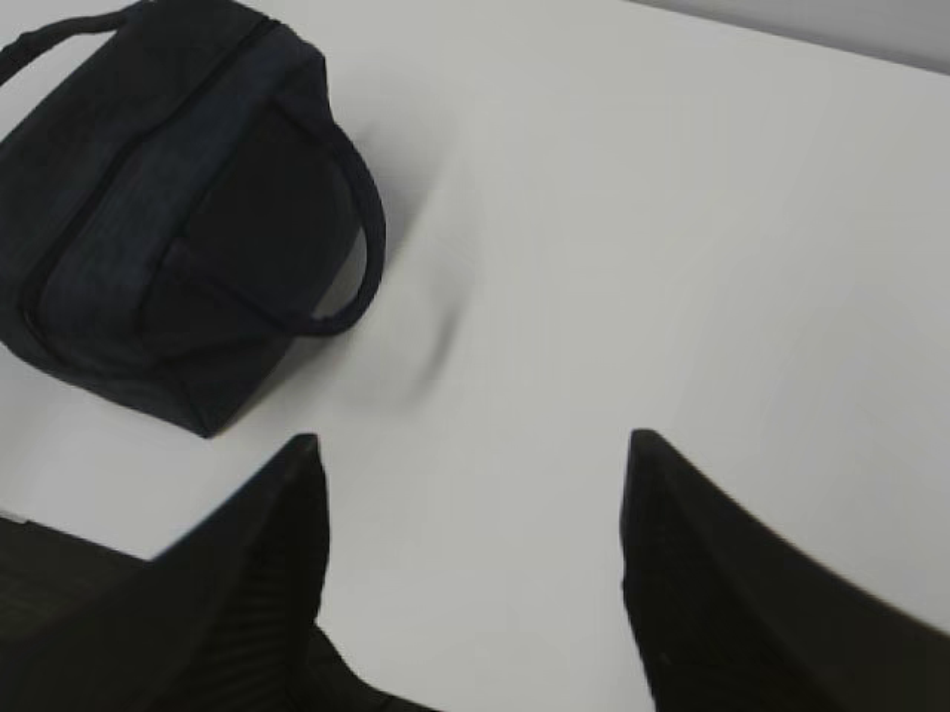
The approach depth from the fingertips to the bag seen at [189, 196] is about 27 centimetres.
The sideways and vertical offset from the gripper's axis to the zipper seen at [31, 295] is 21 centimetres to the left and 6 centimetres down.
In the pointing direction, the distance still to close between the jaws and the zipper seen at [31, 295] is 24 centimetres.
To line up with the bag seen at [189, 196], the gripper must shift left.
